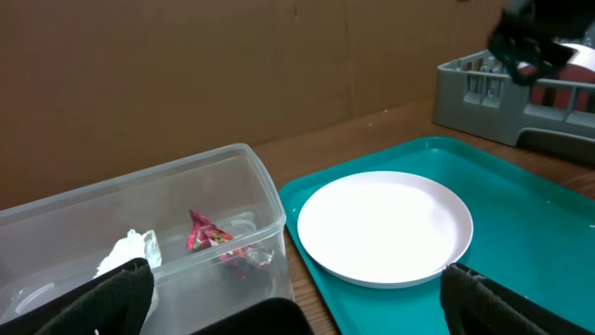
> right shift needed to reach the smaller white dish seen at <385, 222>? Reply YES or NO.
YES
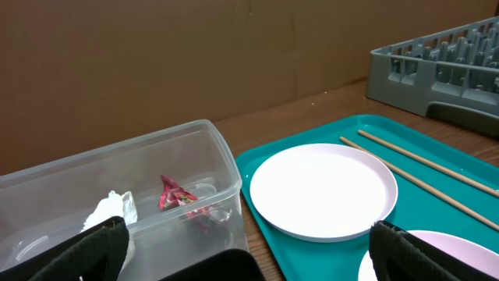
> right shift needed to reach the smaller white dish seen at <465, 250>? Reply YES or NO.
YES
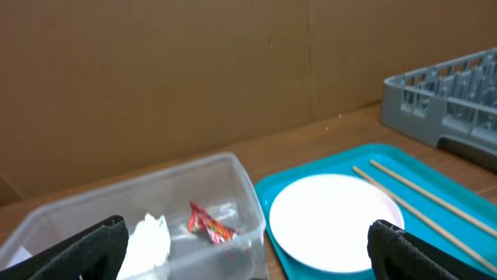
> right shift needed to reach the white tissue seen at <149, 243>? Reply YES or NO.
NO
